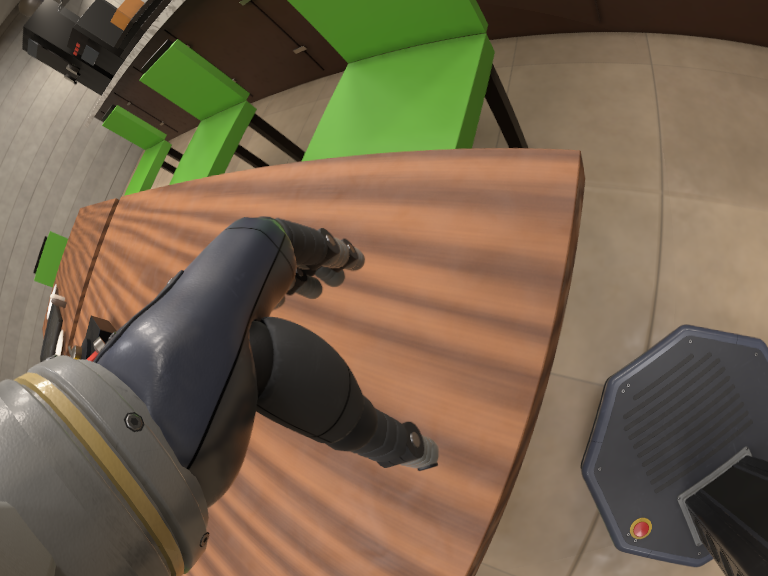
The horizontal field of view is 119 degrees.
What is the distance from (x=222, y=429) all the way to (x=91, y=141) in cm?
597.9

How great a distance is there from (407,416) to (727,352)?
2.302 ft

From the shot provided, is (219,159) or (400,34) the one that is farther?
(219,159)

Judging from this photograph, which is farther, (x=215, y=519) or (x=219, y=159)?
(x=219, y=159)

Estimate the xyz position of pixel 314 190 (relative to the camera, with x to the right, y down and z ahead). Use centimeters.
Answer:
(-9.3, -13.0, 47.6)

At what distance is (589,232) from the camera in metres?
0.987

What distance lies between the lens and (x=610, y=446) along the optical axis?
600 mm

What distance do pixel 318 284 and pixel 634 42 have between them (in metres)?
1.665

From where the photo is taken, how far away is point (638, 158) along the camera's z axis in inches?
37.26

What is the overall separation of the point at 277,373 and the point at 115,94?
14.166 feet

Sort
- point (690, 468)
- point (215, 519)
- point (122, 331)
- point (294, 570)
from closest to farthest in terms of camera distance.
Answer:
1. point (122, 331)
2. point (294, 570)
3. point (215, 519)
4. point (690, 468)

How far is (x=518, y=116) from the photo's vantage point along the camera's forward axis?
4.063 ft

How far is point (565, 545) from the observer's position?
0.748 metres

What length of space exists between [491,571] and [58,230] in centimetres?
585.2

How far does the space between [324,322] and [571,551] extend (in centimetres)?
94.6

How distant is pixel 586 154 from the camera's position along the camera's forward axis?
1.053 metres

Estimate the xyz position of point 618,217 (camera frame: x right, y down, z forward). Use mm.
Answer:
(705, -212, 946)

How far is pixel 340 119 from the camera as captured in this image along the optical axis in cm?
96.3

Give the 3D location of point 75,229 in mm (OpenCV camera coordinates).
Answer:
(-2221, -421, 1996)

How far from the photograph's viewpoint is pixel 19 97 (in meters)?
2.735

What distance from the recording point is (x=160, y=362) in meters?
0.067

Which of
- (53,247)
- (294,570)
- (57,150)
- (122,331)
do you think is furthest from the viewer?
(57,150)
